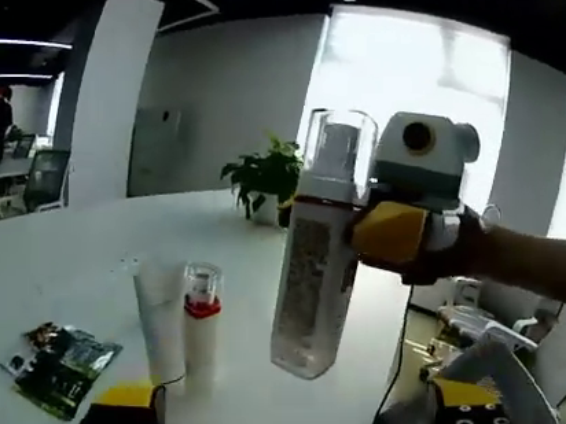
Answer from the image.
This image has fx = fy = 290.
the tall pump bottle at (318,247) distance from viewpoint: 12 centimeters
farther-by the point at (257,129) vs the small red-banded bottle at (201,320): 256 centimeters
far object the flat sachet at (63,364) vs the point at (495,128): The point at (495,128)
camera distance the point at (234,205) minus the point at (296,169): 29 centimeters
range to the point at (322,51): 253 centimeters
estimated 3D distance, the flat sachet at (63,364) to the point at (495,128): 281 centimeters
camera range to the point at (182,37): 321 centimeters
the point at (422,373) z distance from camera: 146 centimeters
